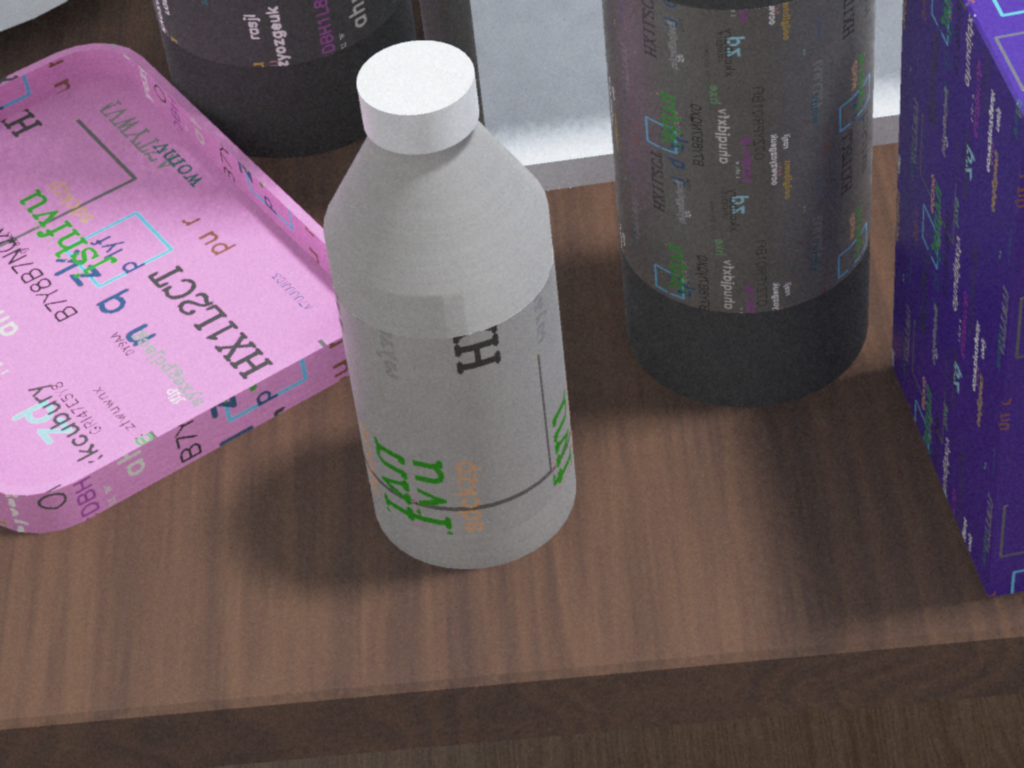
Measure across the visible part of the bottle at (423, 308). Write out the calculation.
Physical span ~ 5.9 cm
Edges: (340, 323), (556, 285)
Span in the image = sqrt((556 - 340)**2 + (323 - 285)**2) = 219 px
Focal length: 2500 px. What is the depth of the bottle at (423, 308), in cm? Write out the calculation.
Distance from the camera = focal length * physical span / span in the image = 2500 * 5.9 / 219 = 67.4 cm
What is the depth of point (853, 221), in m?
0.728
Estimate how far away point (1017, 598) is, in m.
0.700
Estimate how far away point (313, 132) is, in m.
0.857
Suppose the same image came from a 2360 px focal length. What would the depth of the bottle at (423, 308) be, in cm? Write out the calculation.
Distance from the camera = focal length * physical span / span in the image = 2360 * 5.9 / 219 = 63.6 cm
